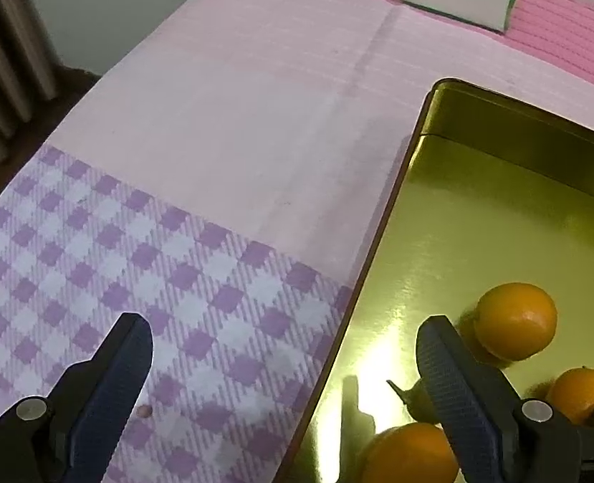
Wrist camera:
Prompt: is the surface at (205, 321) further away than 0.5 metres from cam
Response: no

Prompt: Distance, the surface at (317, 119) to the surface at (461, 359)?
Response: About 0.20 metres, straight-line.

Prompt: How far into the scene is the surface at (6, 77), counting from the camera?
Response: About 0.76 metres.

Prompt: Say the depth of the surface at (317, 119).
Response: Maybe 0.26 metres.

